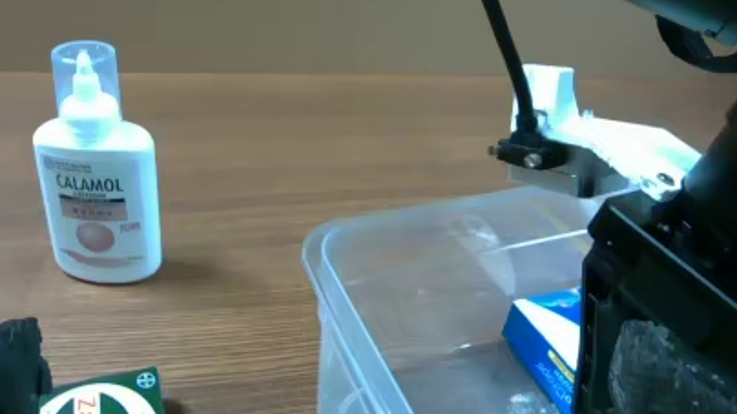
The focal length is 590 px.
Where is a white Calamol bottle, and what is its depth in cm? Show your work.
Location: (93, 148)
Edges: (39, 171), (153, 154)
Size in pixels = sqrt((153 - 39)**2 + (171 - 154)**2) = 115 px
Physical size ~ 6.0 cm
Distance from the camera = focal length * physical size / size in pixels = 590 * 6.0 / 115 = 30.8 cm
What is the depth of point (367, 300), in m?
0.283
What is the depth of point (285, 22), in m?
0.609
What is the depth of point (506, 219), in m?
0.294
